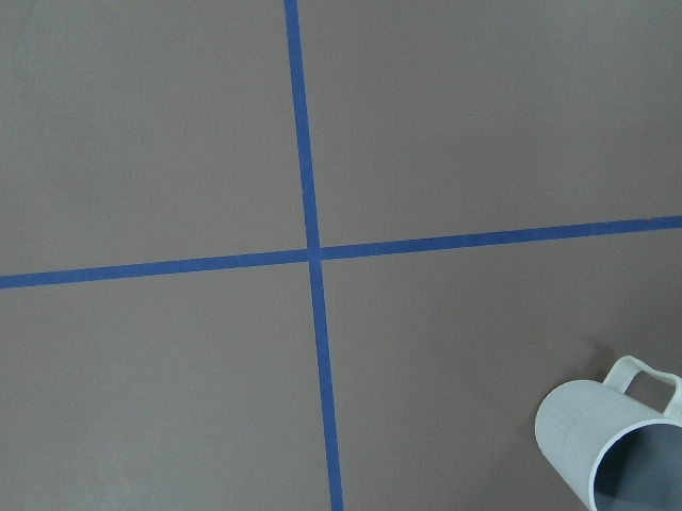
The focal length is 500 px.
Estimate depth: the spot at (406, 466). Roughly is fine. Say it as you would aloud.
forty centimetres
From where this photo was taken, how far away is the spot at (173, 430)? Roughly is fine. Say it as you would aloud.
forty centimetres
Estimate how far from the lens the spot at (474, 80) is. Roughly is fine. Say it as you would aloud.
thirty-nine centimetres
What's the distance from my viewpoint to the spot at (586, 352)? Roughly is fine. Say it as you would aloud.
forty centimetres
